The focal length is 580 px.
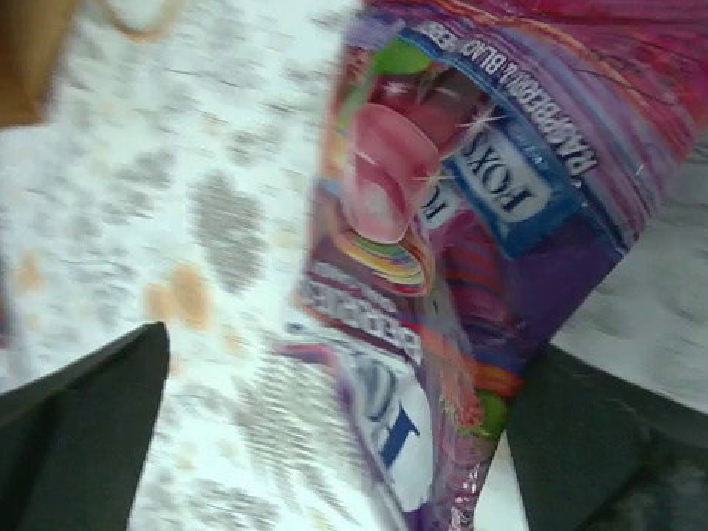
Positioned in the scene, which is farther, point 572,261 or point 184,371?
point 184,371

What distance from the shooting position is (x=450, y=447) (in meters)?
0.135

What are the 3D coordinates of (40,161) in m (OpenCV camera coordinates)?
(-0.243, -0.080, 0.436)

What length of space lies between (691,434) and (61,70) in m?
0.417

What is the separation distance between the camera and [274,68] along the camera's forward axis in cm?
24.3

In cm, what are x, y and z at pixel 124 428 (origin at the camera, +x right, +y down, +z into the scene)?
(-4.8, 3.4, 11.8)

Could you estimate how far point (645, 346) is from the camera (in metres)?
0.168

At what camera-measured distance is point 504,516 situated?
21.1 centimetres

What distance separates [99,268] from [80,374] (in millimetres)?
325

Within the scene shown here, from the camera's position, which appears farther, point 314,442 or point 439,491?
point 314,442

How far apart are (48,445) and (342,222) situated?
9.7 centimetres

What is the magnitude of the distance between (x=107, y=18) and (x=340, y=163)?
243 millimetres

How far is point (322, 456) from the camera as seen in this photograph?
0.275 metres

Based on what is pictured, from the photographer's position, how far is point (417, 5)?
0.156 metres

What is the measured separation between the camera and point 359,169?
155 mm

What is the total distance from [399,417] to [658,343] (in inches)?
3.03

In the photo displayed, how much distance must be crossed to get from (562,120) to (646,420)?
0.061 m

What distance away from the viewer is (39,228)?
46.7 cm

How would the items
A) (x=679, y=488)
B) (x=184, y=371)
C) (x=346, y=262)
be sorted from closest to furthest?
(x=679, y=488)
(x=346, y=262)
(x=184, y=371)

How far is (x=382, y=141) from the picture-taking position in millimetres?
148

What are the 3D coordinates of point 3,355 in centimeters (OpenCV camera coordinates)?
(-38.9, 10.0, 62.2)

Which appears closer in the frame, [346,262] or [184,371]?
[346,262]

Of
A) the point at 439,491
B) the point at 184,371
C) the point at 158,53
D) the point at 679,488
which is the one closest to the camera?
the point at 679,488
